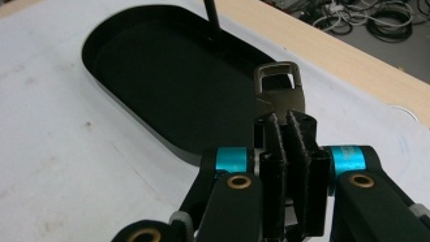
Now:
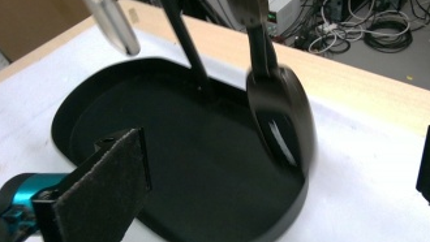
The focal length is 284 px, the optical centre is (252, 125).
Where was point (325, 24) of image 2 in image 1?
[332, 4]
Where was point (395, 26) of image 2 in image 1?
[398, 17]
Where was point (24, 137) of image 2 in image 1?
[52, 58]
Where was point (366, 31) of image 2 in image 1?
[370, 18]
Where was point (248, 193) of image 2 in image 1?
[240, 124]
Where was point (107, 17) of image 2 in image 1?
out of view
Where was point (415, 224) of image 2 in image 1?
hidden
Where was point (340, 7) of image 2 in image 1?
out of view
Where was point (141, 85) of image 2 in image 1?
[159, 28]
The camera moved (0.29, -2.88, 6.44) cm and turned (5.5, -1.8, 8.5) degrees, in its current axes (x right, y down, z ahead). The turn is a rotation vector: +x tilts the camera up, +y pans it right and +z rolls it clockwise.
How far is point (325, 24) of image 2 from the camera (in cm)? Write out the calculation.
Match in image 1: (332, 4)
Lens distortion: small
Without the rotation = (332, 4) rotated by (-5.5, 1.8, -8.5) degrees = (322, 23)
Parallax in x = 322 - 325 = -3 px, too small to triangulate
Depth by eye: about 141.2 cm
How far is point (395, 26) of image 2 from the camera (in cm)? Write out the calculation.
Match in image 1: (398, 17)
Lens distortion: small
Without the rotation = (398, 17) rotated by (-5.5, 1.8, -8.5) degrees = (389, 25)
Parallax in x = 389 - 395 = -6 px, too small to triangulate
Depth by eye: about 135.4 cm
